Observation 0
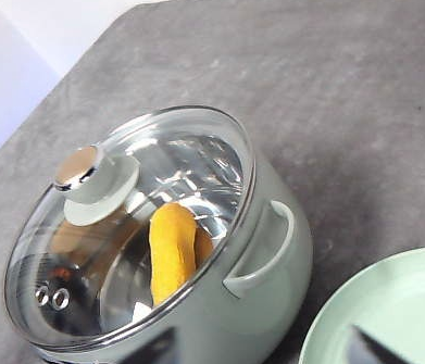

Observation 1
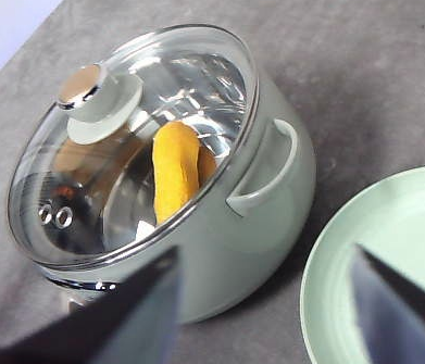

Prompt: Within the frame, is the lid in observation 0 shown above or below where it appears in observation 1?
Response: Below.

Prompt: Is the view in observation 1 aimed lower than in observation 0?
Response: Yes.

